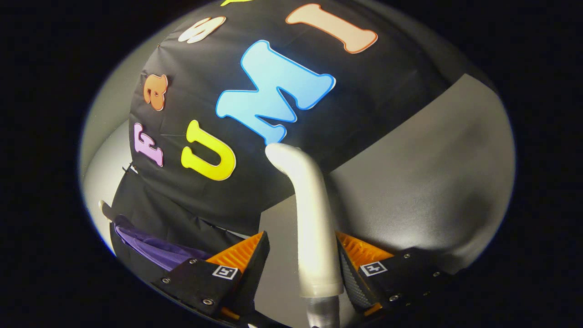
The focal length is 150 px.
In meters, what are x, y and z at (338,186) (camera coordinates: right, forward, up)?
(0.061, 0.207, -0.027)

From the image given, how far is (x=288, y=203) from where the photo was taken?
0.944 ft

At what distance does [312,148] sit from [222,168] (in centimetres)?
42.1

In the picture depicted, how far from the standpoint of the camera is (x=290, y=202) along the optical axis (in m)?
0.285

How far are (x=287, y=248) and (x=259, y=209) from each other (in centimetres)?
62.1

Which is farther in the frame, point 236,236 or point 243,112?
point 236,236

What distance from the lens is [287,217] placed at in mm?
268

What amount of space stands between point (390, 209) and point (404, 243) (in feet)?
0.152

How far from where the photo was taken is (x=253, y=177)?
651 mm

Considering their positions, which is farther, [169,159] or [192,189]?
[192,189]

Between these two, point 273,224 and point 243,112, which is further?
point 243,112

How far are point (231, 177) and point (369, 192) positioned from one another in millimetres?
635

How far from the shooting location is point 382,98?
375mm

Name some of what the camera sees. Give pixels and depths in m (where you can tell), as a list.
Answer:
- garment steamer [310, 218]
- grey counter [432, 164]
- purple garment [155, 248]
- black cloth wall [387, 86]: 0.342 m

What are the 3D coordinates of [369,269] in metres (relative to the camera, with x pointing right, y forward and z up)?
(0.044, 0.061, -0.067)

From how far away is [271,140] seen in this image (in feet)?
1.707

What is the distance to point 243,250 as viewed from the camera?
102 millimetres

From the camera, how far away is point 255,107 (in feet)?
1.439
